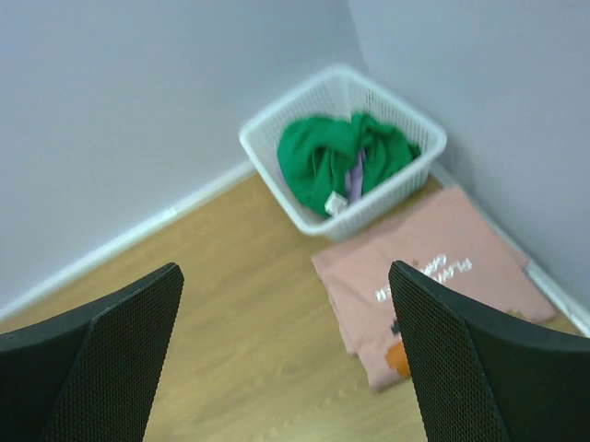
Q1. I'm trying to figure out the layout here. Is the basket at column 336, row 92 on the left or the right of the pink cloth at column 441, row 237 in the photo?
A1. Left

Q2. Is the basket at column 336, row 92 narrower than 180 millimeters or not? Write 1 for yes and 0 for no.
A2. 0

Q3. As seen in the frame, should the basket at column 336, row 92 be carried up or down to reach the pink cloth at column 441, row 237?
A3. Down

